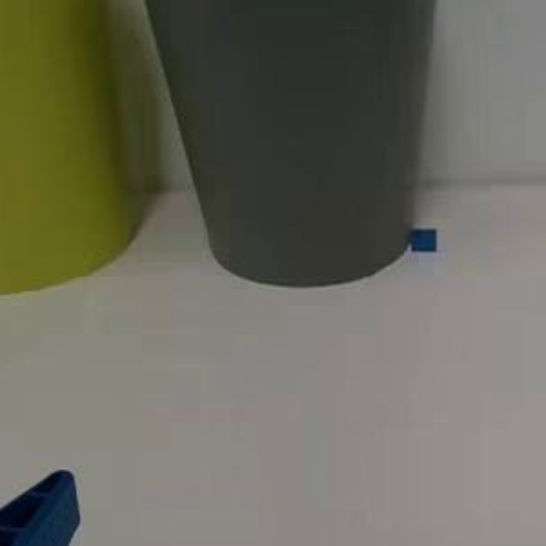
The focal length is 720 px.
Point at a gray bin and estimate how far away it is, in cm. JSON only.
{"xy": [299, 84], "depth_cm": 41.5}
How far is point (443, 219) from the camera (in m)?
0.585
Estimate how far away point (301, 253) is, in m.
0.485
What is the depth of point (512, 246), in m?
0.537
